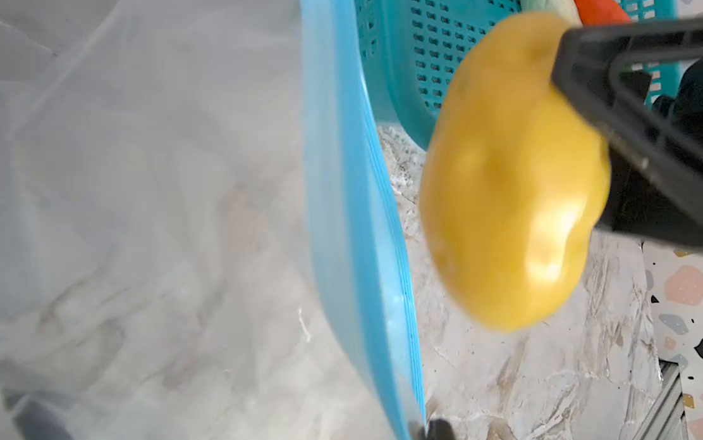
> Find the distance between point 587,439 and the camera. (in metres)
0.424 m
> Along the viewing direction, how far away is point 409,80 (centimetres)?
16.5 cm
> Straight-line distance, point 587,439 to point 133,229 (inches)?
18.1 in
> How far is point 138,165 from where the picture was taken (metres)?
0.210 m
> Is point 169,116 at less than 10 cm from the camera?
No
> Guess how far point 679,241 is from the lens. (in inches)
5.2 in
